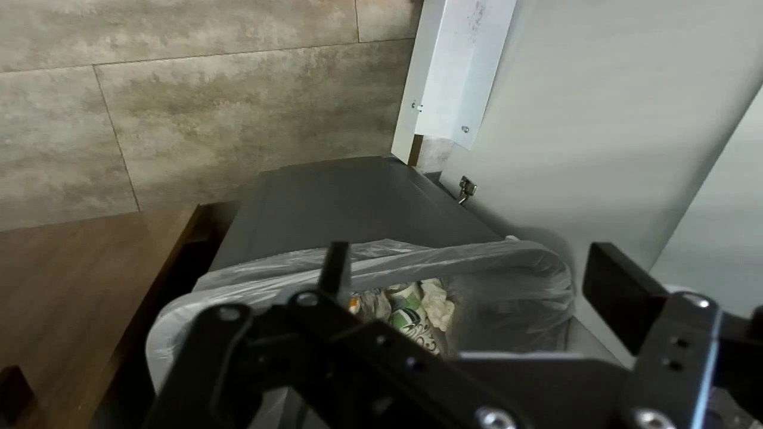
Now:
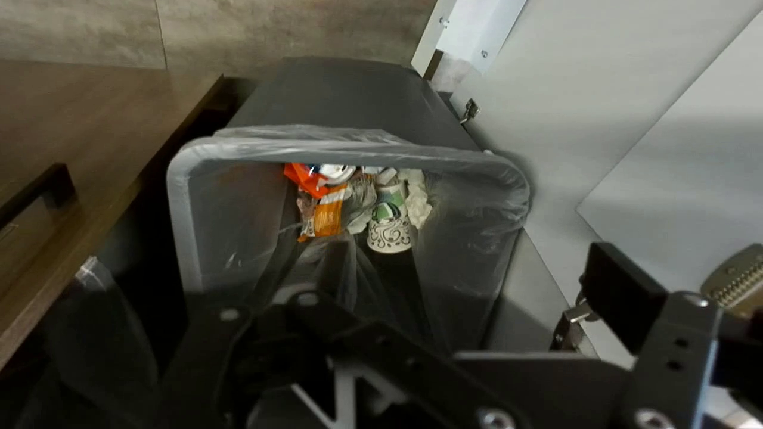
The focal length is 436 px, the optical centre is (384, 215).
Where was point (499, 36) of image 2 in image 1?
[477, 109]
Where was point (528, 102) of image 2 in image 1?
[532, 171]
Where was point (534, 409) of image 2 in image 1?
on the gripper
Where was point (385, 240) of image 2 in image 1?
hidden
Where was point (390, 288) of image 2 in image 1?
hidden
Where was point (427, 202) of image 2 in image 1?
[446, 299]
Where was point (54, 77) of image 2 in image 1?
[15, 246]
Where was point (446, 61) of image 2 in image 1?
[426, 142]
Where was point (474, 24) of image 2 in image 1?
[447, 103]
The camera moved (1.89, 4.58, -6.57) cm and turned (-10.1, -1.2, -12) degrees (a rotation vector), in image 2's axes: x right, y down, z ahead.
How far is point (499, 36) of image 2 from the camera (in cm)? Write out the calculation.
Same point in image 1: (477, 109)
Lens distortion: small
With the camera's turn undone = (477, 109) rotated by (10.1, 1.2, 12) degrees = (522, 48)
Disparity in x = 522 − 499 = 23 px
Pixels from centre = 522 − 384 = 138 px
Depth = (focal length × move right − pixels from centre × move ahead) ÷ disparity = (436 × 1.89 − 138 × (-6.57)) ÷ 23 = (824.04 − (-906.66)) ÷ 23 = 1730.7 ÷ 23 = 75.2 cm
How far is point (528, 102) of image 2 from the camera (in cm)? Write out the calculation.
Same point in image 1: (532, 171)
Lens distortion: small
With the camera's turn undone = (532, 171) rotated by (10.1, 1.2, 12) degrees = (561, 126)
Disparity in x = 561 − 528 = 33 px
Pixels from centre = 561 − 384 = 177 px
Depth = (focal length × move right − pixels from centre × move ahead) ÷ disparity = (436 × 1.89 − 177 × (-6.57)) ÷ 33 = (824.04 − (-1162.89)) ÷ 33 = 1986.93 ÷ 33 = 60.2 cm
